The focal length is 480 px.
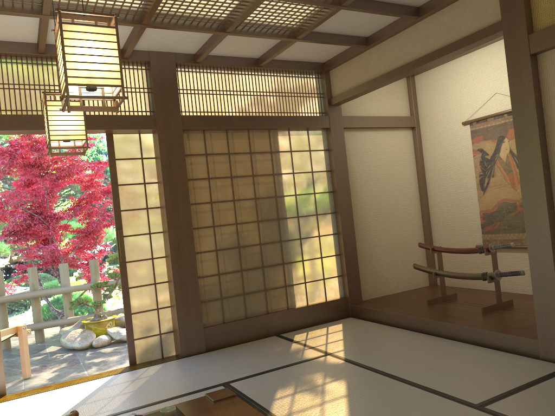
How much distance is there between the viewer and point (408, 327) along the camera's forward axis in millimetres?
4808

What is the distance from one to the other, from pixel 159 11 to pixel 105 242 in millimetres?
7547

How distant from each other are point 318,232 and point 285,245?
18.2 inches

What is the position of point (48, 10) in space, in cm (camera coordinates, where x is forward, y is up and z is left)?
(344, 141, 164)

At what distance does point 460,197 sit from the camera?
19.2 ft

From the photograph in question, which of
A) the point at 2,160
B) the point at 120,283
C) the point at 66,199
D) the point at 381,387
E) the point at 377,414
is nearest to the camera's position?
the point at 377,414

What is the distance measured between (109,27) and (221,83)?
10.6 ft

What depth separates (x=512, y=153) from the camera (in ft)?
17.0

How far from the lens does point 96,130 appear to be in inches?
174

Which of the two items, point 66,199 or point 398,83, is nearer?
point 398,83

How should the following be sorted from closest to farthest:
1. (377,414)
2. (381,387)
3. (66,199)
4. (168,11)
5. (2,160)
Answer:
(377,414)
(381,387)
(168,11)
(2,160)
(66,199)

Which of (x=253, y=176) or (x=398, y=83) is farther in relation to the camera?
(x=398, y=83)

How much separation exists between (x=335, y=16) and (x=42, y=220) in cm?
499

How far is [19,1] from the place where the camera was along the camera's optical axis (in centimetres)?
337

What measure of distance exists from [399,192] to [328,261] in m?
1.39

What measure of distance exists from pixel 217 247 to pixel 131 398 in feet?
5.71

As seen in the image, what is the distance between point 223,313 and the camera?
4954 millimetres

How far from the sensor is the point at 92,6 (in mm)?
3548

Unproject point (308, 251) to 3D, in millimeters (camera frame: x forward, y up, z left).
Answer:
(5489, -498, -350)

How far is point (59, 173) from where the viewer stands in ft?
21.8

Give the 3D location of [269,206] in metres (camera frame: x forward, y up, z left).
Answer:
(5.29, 0.02, 0.09)

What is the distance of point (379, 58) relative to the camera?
4.92 m

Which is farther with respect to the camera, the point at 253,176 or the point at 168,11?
the point at 253,176
